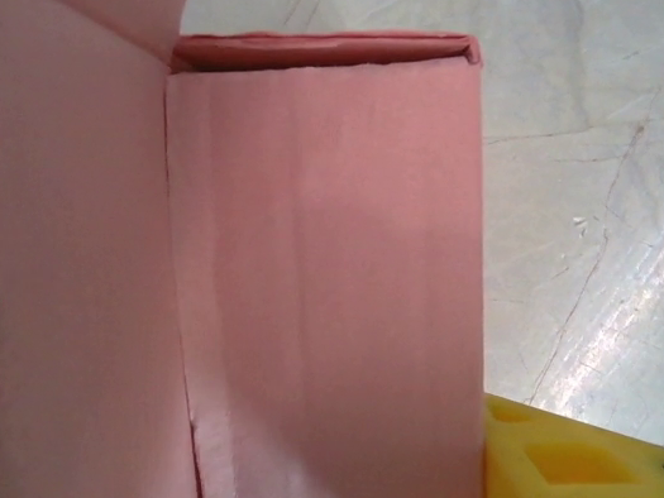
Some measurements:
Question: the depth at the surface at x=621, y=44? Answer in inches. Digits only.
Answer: 6.0

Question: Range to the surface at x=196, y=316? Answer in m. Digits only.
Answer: 0.063

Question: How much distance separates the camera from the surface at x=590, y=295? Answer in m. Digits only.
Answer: 0.165

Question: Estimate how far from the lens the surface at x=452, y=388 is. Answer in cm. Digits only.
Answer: 6.6

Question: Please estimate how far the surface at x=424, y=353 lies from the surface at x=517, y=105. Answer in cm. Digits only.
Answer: 12.0

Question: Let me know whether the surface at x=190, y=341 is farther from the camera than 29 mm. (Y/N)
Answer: Y.

